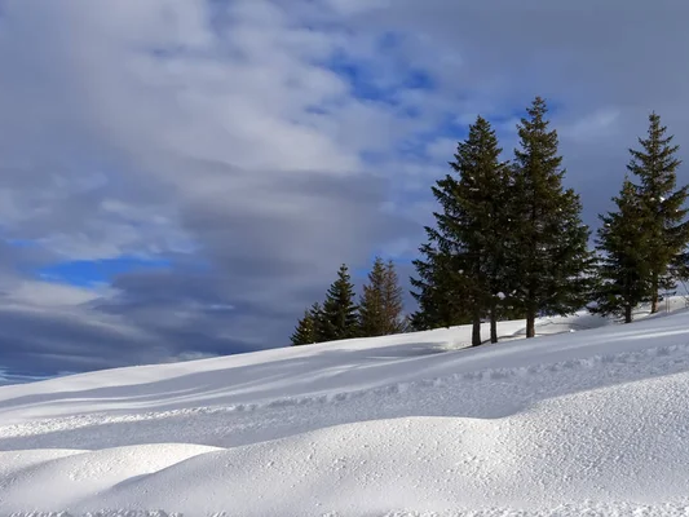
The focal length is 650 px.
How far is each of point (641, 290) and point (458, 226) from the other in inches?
393

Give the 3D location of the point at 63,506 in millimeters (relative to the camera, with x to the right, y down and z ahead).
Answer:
(-2944, 2599, 6800)

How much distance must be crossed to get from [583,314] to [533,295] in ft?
35.9

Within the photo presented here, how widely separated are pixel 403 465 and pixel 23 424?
466 inches

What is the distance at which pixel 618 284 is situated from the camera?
28.4 m

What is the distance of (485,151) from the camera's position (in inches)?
994

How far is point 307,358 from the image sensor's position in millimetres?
22435

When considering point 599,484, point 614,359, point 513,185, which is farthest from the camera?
point 513,185

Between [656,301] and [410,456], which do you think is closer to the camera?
[410,456]

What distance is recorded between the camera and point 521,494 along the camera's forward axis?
572 centimetres

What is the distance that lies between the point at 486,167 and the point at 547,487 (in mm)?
20254

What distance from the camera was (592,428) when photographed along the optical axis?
713 cm

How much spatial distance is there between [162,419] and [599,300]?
2229 cm

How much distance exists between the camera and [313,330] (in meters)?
48.5

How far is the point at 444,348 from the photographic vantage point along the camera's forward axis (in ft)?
83.0

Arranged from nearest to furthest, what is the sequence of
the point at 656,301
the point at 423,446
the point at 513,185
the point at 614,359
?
the point at 423,446, the point at 614,359, the point at 513,185, the point at 656,301

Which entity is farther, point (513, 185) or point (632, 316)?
point (632, 316)

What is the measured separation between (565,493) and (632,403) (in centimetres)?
260

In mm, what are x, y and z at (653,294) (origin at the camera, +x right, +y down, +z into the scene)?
(13573, 1562, 28222)

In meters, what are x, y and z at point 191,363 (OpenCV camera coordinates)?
(-5.76, 3.98, 24.41)

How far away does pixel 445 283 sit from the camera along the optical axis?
23.8 metres

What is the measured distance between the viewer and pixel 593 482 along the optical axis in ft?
19.0

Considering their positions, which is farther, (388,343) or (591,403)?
(388,343)
